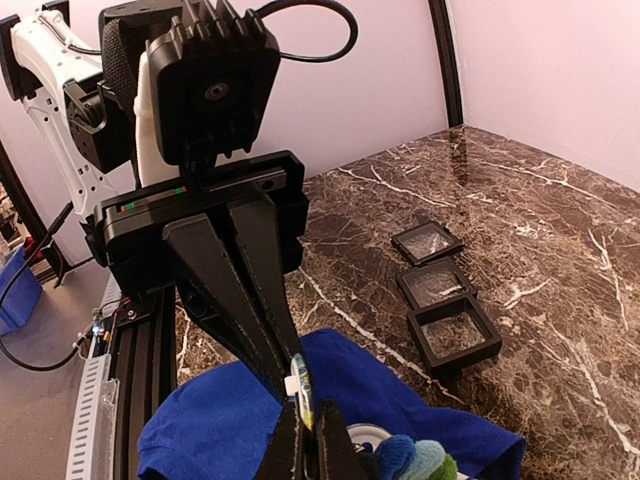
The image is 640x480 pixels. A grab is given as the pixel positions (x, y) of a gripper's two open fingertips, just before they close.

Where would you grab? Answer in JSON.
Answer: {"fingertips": [[408, 350], [493, 319]]}

